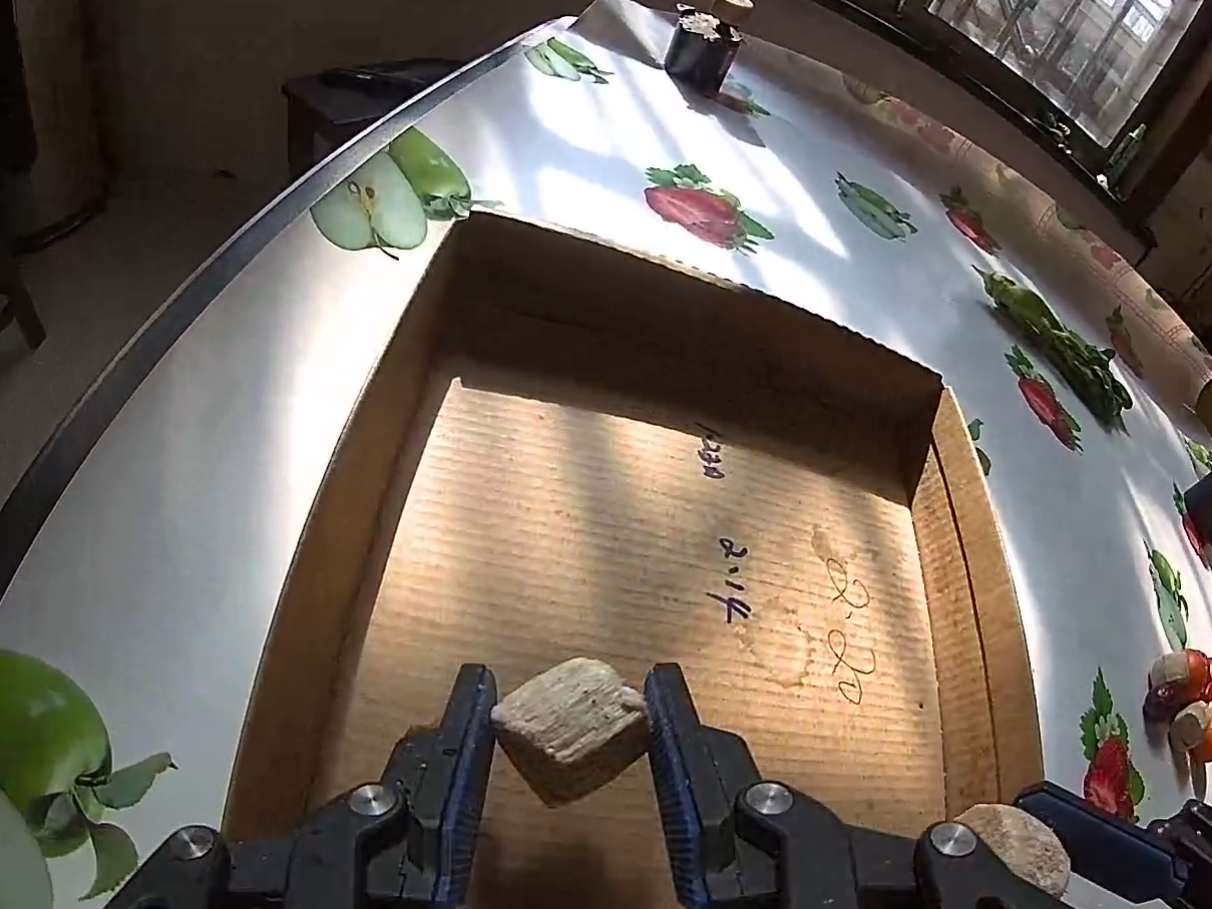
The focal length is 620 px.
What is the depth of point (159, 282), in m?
1.123
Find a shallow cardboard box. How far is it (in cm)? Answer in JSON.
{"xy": [962, 548], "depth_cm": 20.0}
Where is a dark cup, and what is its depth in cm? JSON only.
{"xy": [705, 48], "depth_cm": 40.3}
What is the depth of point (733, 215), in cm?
31.2
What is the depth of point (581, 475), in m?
0.190
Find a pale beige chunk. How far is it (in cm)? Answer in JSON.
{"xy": [573, 731], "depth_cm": 10.8}
